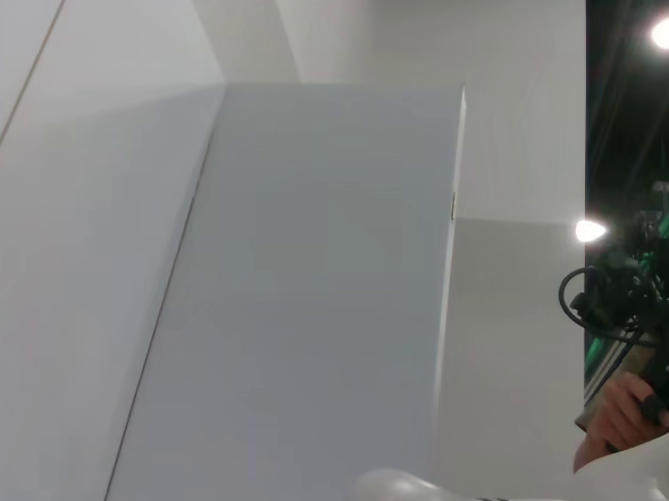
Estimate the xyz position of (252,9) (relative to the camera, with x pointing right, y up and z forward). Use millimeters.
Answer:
(-158, 467, 1349)

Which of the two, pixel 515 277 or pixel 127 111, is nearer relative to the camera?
pixel 127 111

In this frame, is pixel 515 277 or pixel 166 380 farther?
pixel 515 277

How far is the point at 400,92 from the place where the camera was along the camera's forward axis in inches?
42.37

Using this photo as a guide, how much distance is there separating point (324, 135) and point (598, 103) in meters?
3.543

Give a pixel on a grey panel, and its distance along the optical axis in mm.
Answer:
(307,299), 903 mm

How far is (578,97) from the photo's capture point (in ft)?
7.268

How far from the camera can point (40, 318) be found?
0.680m

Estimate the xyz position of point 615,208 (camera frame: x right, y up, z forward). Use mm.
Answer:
(1935, 290, 4857)

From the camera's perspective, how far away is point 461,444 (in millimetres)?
1757

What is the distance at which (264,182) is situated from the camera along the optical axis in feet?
3.319

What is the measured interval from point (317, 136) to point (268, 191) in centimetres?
11.9

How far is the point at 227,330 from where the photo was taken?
892mm

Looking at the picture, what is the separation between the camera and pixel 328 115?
3.495ft

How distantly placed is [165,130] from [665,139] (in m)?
3.963

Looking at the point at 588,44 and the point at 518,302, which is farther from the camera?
the point at 588,44

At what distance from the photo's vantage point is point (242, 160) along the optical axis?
3.404ft

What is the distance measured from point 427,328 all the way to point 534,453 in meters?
1.024
